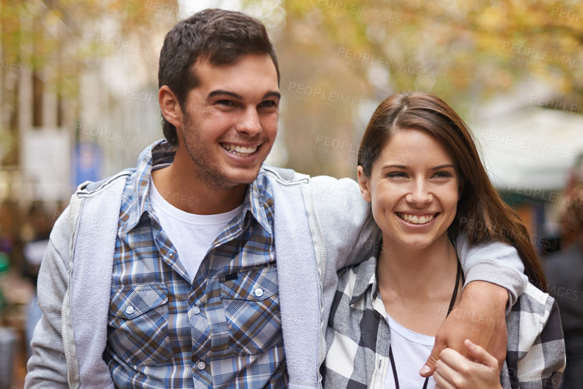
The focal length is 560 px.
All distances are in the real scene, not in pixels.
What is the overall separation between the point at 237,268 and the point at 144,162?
2.17 ft

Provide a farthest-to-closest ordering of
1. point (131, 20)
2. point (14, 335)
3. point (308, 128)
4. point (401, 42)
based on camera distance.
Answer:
point (308, 128)
point (401, 42)
point (131, 20)
point (14, 335)

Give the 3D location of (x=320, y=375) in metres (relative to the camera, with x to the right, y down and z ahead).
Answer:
(0.11, 0.70, 2.15)

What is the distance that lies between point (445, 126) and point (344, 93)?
2196 centimetres

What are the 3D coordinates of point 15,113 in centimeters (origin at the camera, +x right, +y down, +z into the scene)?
(-827, -243, 1719)

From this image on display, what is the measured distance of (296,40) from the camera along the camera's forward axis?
58.0ft

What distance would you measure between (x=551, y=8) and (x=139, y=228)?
7.86 meters

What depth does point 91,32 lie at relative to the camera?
10651 mm

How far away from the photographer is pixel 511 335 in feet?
6.84

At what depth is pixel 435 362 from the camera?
1984mm

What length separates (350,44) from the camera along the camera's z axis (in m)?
14.4

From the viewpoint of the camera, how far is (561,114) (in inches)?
387

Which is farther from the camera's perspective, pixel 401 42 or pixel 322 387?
pixel 401 42

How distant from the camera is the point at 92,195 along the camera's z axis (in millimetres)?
2326

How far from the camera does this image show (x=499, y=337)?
199 centimetres

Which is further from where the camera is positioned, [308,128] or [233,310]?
[308,128]

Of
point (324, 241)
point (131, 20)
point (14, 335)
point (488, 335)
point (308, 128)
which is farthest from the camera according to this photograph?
point (308, 128)

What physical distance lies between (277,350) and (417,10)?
9.31 metres

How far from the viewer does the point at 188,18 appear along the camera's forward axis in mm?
2368

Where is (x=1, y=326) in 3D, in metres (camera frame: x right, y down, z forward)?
(-3.90, 1.78, 7.70)

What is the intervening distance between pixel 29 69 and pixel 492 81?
14803 millimetres

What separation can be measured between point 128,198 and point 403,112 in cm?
119

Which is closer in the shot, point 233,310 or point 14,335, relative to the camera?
point 233,310
